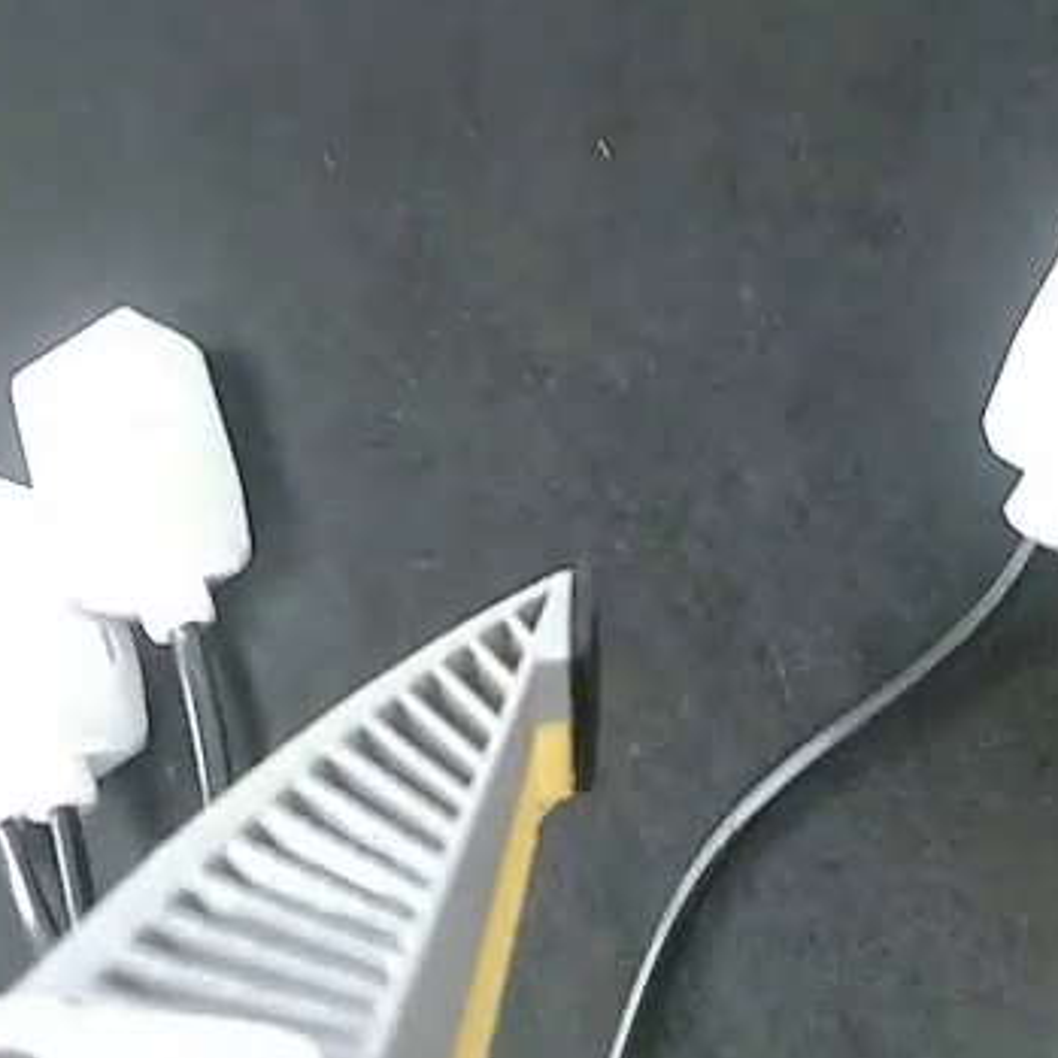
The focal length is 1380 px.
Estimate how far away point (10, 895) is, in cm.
24.3
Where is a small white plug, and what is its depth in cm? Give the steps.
Location: (125, 441)
Edge pixels: (90, 327), (181, 629)
Size in the image = √((181 - 90)² + (629 - 327)²) = 315 px
Actual size ≈ 5.6 cm
Depth = focal length · actual size / size in the image = 1380 · 5.6 / 315 = 24.5 cm
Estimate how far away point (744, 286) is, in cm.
22.8
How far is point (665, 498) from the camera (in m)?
0.221
